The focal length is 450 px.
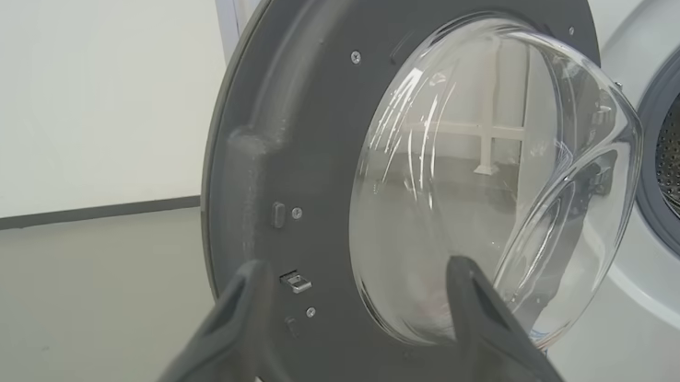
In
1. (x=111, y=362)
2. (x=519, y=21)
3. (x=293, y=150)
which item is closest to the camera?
(x=293, y=150)

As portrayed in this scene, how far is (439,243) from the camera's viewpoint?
0.35 m

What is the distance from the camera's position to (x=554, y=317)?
1.343 ft

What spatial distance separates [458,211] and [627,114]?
0.18 metres

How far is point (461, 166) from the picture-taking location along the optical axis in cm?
34.8

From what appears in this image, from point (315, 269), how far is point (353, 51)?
5.75 inches

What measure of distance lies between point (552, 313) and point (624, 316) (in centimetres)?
27.3

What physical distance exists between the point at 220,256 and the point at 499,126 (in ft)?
0.79

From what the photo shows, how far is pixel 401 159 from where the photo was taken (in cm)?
32.0

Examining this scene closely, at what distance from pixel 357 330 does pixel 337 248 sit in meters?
0.08

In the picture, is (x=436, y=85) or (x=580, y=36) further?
(x=580, y=36)

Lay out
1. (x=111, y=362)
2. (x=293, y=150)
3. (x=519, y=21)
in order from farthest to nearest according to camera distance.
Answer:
(x=111, y=362) → (x=519, y=21) → (x=293, y=150)

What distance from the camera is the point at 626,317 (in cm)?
59.1

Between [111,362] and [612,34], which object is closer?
[612,34]

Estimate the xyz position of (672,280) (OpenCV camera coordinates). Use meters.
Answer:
(0.439, 0.117, 0.558)

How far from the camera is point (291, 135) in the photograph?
0.28 meters

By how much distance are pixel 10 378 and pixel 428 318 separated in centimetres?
97.7

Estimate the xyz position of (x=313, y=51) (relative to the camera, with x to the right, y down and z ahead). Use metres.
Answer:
(-0.015, -0.083, 0.278)

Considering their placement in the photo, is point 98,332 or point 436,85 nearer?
point 436,85

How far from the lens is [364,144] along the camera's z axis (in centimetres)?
31.1

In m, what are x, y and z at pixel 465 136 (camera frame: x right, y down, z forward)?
(0.097, -0.041, 0.345)

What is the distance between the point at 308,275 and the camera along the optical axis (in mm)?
306

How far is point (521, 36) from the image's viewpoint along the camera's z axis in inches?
14.37
